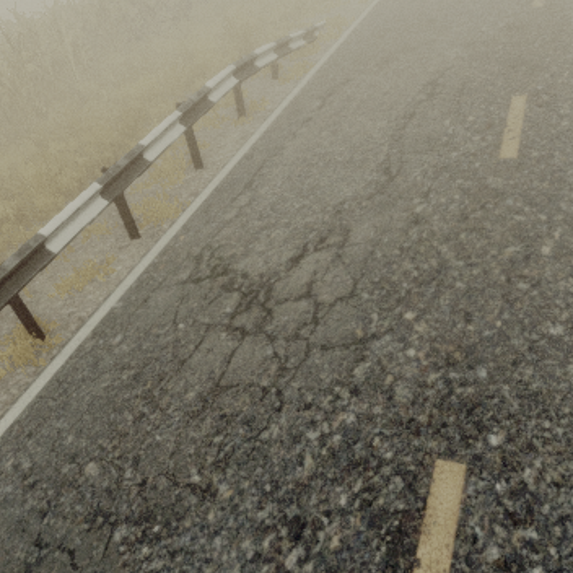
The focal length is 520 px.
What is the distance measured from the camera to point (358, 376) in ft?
12.6

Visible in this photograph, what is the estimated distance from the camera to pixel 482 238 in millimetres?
4987

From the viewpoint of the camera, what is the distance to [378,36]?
1142 cm

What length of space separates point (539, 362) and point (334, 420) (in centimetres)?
146

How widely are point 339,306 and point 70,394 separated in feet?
8.10

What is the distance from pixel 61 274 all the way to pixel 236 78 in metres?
4.41

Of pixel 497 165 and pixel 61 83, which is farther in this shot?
pixel 61 83

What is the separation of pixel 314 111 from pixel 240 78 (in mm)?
1354

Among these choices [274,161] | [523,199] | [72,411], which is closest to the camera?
[72,411]

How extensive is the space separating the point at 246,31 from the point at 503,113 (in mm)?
7746

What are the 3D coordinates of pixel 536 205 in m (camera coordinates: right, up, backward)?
(2.32, 0.69, -5.26)

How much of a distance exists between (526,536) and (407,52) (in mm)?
9072

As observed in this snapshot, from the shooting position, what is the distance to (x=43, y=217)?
310 inches

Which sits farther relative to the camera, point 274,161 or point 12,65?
point 12,65

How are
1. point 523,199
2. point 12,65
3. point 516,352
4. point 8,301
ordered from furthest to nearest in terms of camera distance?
point 12,65 → point 523,199 → point 8,301 → point 516,352

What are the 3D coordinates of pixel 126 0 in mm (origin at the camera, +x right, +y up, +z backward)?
(-4647, 7915, -16299)

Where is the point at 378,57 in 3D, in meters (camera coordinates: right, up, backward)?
(1.58, 3.91, -10.25)

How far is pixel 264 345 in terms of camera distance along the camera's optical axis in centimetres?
434

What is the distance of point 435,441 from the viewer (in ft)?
10.6

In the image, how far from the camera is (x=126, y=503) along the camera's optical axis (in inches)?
129

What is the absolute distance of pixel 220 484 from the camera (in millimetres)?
3252

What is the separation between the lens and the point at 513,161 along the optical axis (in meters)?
6.04
